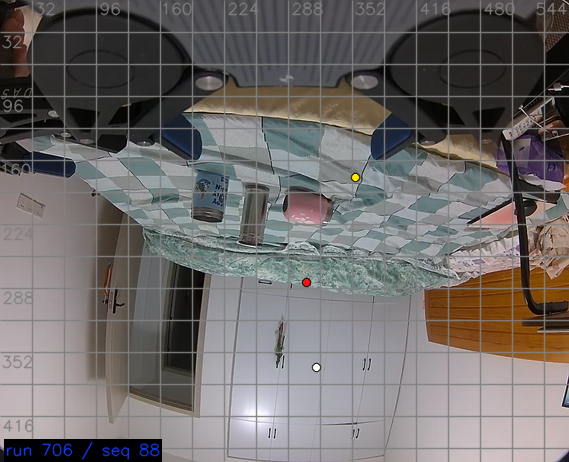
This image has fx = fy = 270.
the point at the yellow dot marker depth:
0.539 m
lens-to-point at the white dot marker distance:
2.269 m
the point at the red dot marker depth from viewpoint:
1.521 m
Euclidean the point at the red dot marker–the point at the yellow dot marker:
1.076 m
